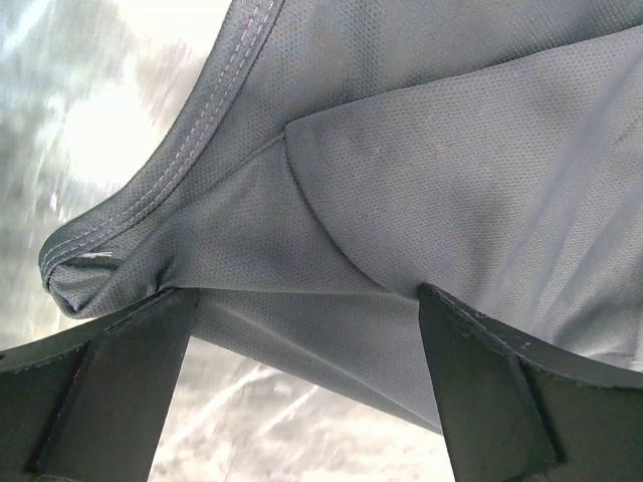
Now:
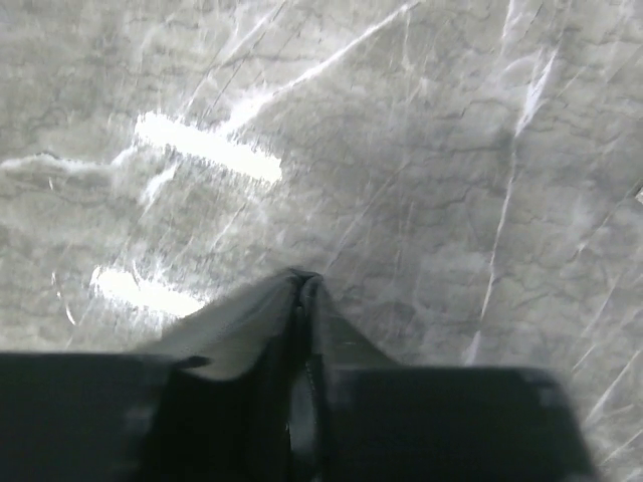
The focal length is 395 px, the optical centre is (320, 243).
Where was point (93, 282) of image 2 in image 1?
out of view
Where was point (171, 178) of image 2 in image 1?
out of view
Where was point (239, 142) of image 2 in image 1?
out of view
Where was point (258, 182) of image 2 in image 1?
out of view
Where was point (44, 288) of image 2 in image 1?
out of view
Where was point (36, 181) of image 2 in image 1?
out of view
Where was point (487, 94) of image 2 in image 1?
out of view
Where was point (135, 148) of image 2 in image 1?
out of view
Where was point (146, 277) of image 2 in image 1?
out of view
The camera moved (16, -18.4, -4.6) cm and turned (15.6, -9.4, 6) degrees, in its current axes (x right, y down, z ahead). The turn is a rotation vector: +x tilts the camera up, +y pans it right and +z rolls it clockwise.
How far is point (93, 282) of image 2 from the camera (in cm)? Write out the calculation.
In image 1: out of view, so can't triangulate
Depth by eye: about 15.4 cm
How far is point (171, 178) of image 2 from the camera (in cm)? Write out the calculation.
In image 1: out of view, so can't triangulate
Depth by eye: about 14.7 cm
